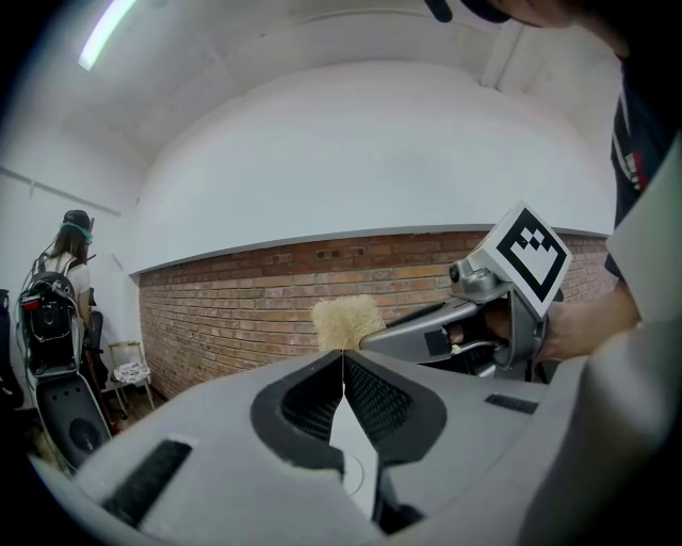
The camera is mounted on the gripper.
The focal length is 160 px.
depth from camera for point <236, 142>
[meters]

Around 0.812 meters.

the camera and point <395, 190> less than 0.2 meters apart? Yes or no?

No.

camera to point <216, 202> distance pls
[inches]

Around 30.0 inches.

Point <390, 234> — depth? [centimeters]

Around 65.9 centimeters.

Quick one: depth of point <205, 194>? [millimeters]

Around 794 millimeters.

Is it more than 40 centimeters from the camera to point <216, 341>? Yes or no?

Yes.

